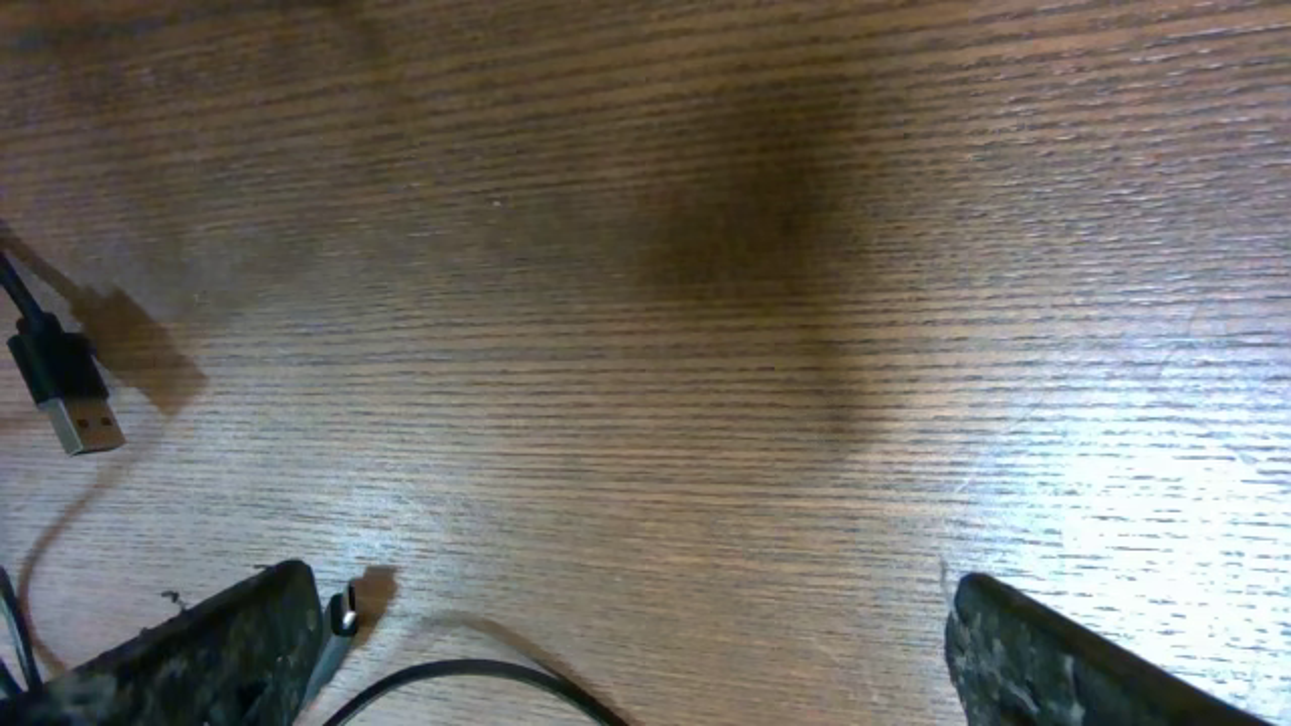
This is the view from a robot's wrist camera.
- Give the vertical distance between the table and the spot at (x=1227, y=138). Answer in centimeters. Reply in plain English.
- Its height is 0.0 cm.
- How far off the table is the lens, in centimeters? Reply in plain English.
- It's 11.5 cm up.
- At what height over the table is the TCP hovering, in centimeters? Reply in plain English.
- I'd estimate 3.9 cm.
